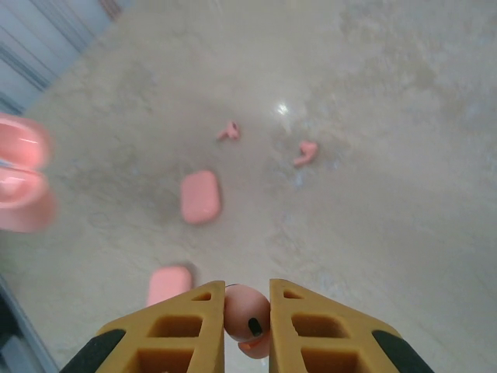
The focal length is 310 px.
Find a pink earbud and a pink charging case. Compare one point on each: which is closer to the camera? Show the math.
Pink earbud: pixel (247, 308), depth ≈ 8.7 cm
Pink charging case: pixel (26, 197), depth ≈ 12.8 cm
Depths: 8.7 < 12.8
Closer to the camera: pink earbud
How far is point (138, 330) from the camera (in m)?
0.06
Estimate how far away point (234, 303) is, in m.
0.09
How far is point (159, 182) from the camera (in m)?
0.39
